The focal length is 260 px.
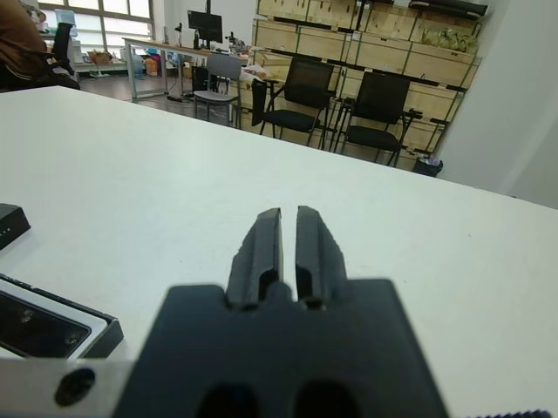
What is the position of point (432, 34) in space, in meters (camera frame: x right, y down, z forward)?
(1.343, -1.753, 2.359)

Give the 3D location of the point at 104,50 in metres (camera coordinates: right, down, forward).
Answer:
(-2.964, -2.791, 4.096)

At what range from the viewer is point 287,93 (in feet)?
8.473

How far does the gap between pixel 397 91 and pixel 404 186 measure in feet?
7.119

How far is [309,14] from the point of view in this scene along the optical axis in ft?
8.759

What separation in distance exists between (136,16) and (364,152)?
4651 millimetres

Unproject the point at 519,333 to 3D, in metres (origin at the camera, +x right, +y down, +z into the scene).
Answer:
(0.223, 0.107, 0.244)

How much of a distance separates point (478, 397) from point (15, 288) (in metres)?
0.338

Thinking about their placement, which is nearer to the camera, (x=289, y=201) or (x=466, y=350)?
(x=466, y=350)

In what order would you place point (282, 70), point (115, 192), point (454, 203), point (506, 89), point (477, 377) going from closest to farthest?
1. point (477, 377)
2. point (115, 192)
3. point (454, 203)
4. point (506, 89)
5. point (282, 70)

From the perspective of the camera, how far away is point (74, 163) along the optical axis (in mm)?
383

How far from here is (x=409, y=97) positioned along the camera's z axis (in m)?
2.376

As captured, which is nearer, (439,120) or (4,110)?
(4,110)

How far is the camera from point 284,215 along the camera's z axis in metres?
0.355

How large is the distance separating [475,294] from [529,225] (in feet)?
1.007

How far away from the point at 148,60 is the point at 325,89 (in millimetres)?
3839

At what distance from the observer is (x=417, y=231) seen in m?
0.379

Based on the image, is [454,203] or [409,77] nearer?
[454,203]

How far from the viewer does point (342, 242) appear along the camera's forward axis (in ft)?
1.060

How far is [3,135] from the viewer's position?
42.3cm

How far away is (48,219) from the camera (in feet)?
0.885

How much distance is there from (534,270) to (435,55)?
2616 millimetres

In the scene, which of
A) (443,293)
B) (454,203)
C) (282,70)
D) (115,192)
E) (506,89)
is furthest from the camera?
(282,70)
